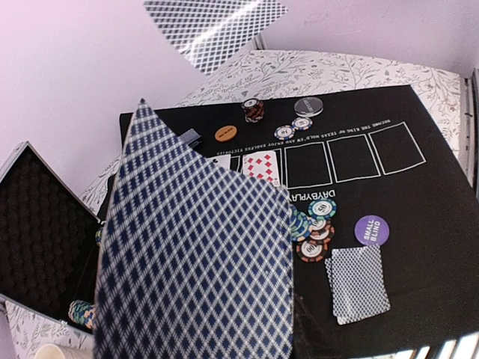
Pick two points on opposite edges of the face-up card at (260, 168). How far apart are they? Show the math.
True size ≈ 5.9 cm
Opposite edges: (242, 170), (277, 168)
Apparent size = √((277 - 242)² + (170 - 168)²) = 35 px
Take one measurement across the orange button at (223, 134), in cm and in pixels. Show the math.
True size ≈ 4.8 cm
Opposite edges: (215, 139), (236, 128)
Apparent size = √((236 - 215)² + (139 - 128)²) = 24 px
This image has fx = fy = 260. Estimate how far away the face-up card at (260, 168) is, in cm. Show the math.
Depth = focal length × true size / apparent size = 260 × 5.9 / 35 = 43.8 cm
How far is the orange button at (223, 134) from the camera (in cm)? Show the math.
Depth = focal length × true size / apparent size = 260 × 4.8 / 24 = 52.0 cm
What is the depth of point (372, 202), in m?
0.317
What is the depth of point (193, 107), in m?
0.596
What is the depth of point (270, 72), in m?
0.671
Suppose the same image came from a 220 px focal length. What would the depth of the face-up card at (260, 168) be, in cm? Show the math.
Depth = focal length × true size / apparent size = 220 × 5.9 / 35 = 37.1 cm
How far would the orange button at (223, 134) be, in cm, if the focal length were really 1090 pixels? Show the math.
Depth = focal length × true size / apparent size = 1090 × 4.8 / 24 = 218.0 cm
